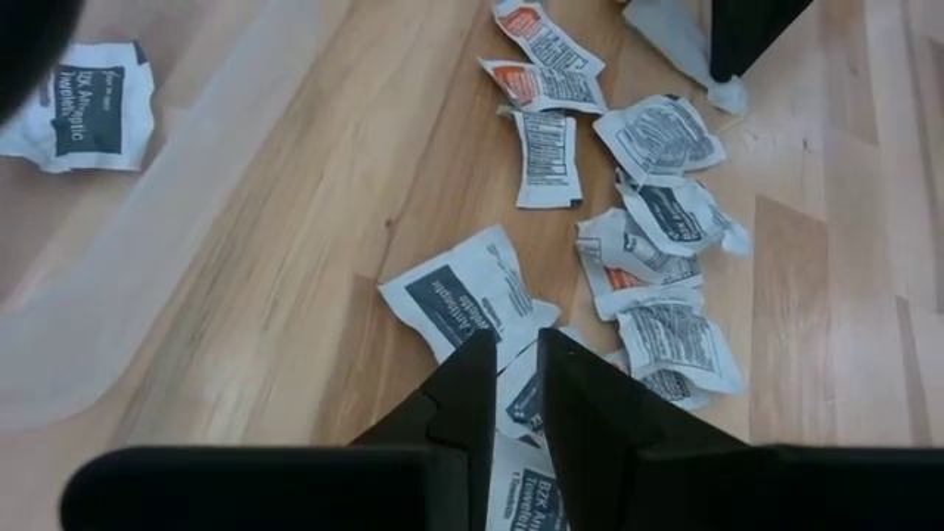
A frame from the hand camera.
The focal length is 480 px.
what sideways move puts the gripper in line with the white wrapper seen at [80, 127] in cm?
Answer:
Looks like 13.8 cm left.
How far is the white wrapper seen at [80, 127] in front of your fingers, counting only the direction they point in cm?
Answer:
6.3 cm from the fingertips.
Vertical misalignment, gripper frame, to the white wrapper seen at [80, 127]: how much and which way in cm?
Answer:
A correction of 4.6 cm up.
